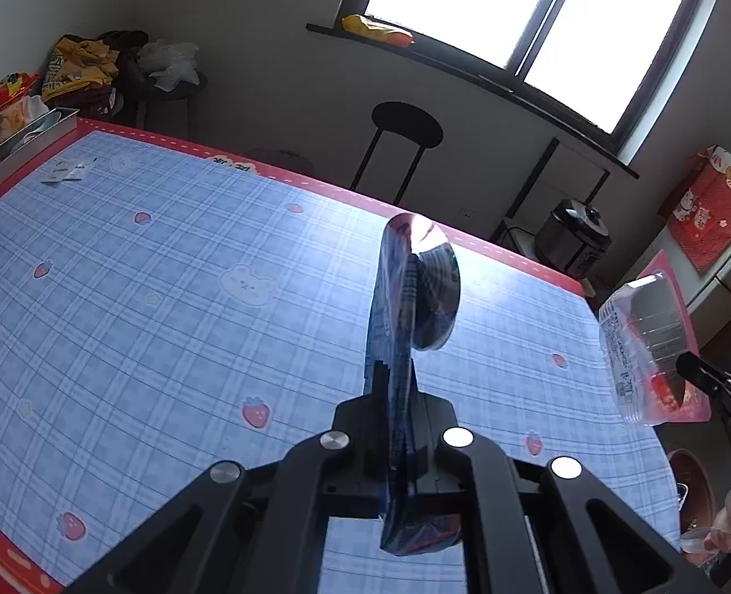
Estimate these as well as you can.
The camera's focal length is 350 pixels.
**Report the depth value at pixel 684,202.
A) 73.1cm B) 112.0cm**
B

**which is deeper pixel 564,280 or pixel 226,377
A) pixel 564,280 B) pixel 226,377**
A

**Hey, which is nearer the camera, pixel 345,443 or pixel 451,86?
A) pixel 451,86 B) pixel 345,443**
B

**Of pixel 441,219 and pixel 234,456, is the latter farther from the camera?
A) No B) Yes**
A

